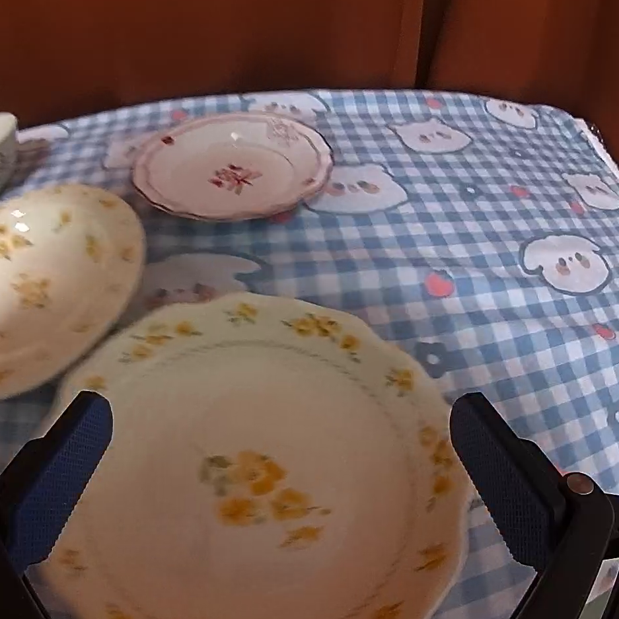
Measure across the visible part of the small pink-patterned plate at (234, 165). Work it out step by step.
Actual size ≈ 17.2 cm
Edges: (133, 179), (331, 155)
Size in pixels = sqrt((331 - 133)^2 + (179 - 155)^2) = 199 px
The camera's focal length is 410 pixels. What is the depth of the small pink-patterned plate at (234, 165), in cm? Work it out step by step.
Distance from the camera = focal length * actual size / size in pixels = 410 * 17.2 / 199 = 35.4 cm
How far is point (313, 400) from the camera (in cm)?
21.7
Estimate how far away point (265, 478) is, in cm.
19.2
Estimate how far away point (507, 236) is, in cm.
33.0
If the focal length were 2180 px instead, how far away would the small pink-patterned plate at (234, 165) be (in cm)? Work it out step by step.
Distance from the camera = focal length * actual size / size in pixels = 2180 * 17.2 / 199 = 188.4 cm
